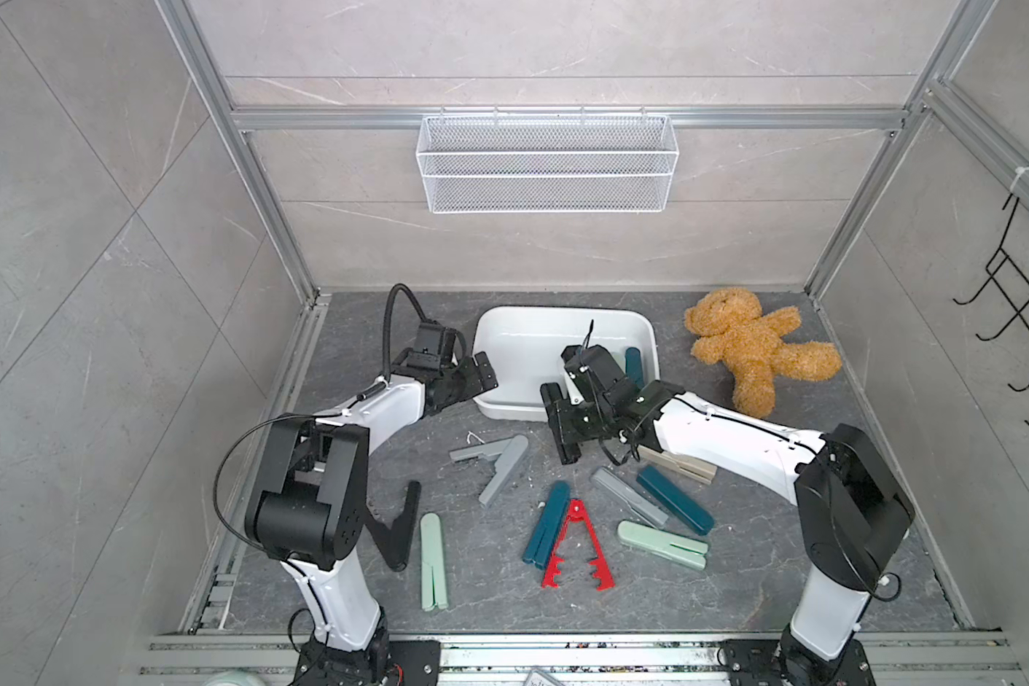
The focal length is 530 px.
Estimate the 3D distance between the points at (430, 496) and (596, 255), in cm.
62.3
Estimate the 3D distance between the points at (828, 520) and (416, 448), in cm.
70.5
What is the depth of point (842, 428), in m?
0.514
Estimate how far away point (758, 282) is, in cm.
126.8
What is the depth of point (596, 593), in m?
0.817
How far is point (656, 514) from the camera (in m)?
0.862
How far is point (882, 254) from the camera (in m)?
1.060
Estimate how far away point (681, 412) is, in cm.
61.8
